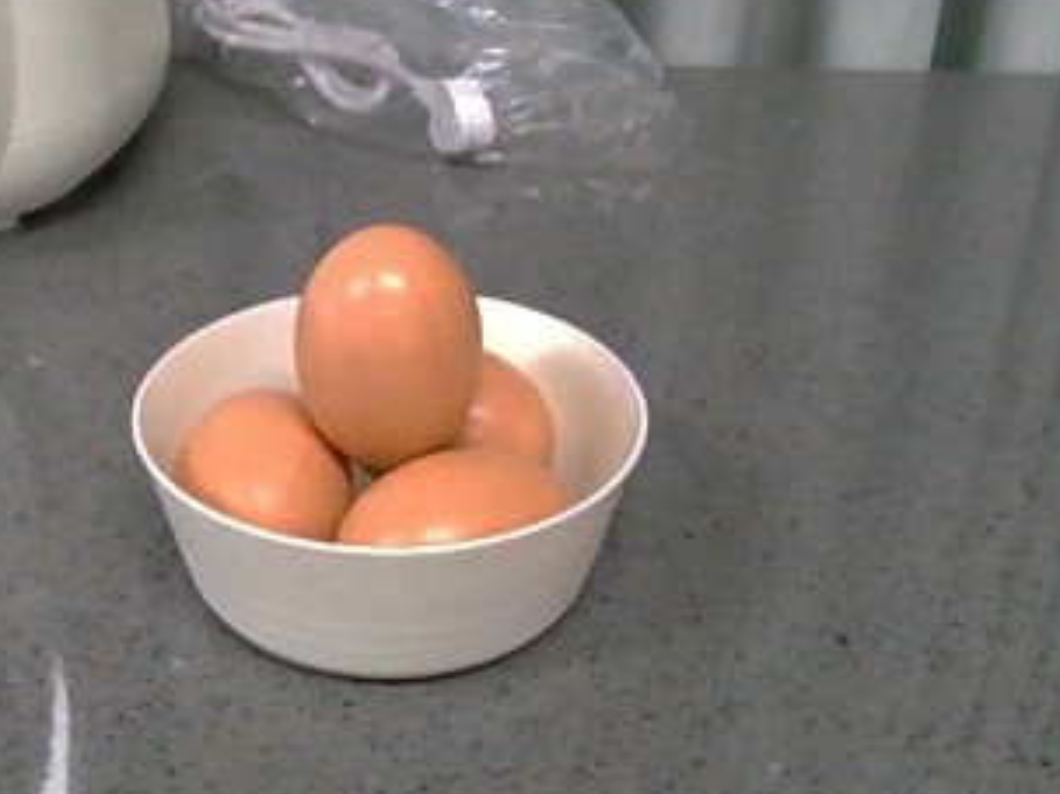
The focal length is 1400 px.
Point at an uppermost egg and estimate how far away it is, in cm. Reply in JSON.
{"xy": [390, 309], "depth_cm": 30.7}
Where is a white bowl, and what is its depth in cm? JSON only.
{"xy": [351, 610], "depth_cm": 29.3}
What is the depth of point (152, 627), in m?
0.33
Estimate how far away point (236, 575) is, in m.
0.30
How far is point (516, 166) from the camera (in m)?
0.60
